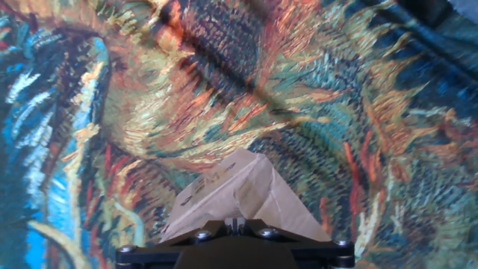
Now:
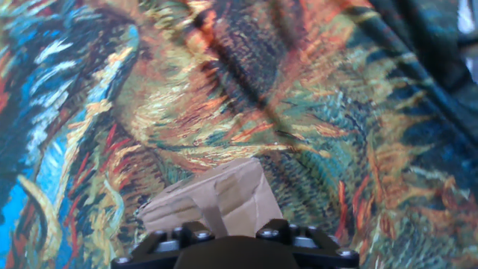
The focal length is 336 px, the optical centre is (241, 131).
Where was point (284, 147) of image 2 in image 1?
[283, 124]
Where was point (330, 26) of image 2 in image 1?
out of view
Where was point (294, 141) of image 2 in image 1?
[291, 116]
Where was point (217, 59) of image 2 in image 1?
[194, 53]
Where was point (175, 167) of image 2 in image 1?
[181, 172]
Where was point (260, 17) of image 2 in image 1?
out of view
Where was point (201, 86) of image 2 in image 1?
[184, 84]
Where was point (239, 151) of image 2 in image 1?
[239, 139]
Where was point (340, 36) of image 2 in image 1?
out of view
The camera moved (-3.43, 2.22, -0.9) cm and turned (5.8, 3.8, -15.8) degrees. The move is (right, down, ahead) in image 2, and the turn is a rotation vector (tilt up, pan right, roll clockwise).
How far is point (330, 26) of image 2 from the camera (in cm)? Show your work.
Same point in image 1: out of view, so can't triangulate
Depth ≈ 46.2 cm
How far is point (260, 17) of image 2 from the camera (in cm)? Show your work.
Same point in image 1: out of view, so can't triangulate
Depth ≈ 45.0 cm
